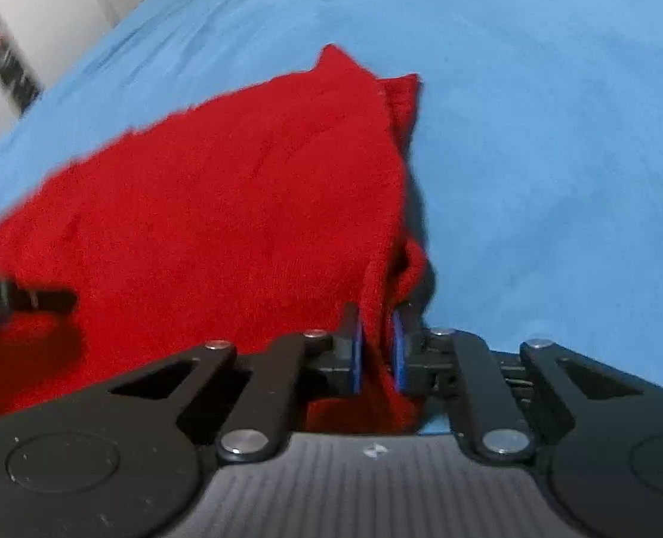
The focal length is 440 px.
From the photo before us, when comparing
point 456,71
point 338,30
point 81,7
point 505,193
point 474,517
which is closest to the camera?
point 474,517

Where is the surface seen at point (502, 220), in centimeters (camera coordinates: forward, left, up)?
(14.0, -5.7, 1.5)

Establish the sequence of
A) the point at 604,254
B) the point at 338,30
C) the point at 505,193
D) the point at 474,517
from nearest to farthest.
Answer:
the point at 474,517, the point at 604,254, the point at 505,193, the point at 338,30

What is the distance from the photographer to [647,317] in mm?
98

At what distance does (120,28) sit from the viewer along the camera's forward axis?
0.96m

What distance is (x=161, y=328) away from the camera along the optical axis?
17.2cm

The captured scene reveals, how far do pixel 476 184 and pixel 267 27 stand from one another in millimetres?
364

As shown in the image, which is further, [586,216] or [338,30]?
[338,30]

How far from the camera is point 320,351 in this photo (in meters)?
0.10

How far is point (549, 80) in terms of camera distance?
0.18 meters

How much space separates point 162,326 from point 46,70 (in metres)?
1.42

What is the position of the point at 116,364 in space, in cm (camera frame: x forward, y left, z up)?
(16.9, 9.0, -4.2)

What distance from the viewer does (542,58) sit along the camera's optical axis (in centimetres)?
19.0

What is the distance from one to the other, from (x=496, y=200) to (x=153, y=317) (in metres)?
0.14

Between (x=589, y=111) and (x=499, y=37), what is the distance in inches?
3.86

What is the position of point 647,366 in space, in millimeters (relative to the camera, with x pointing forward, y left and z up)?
(91, -79, -28)

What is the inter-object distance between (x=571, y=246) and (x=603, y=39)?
0.15m

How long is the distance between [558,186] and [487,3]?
20.3 cm

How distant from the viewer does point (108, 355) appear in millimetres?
172

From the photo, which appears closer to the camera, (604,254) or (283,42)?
(604,254)

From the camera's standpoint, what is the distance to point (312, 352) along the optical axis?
9.9cm

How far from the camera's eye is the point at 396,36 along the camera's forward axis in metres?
0.27

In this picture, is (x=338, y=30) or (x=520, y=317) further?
(x=338, y=30)
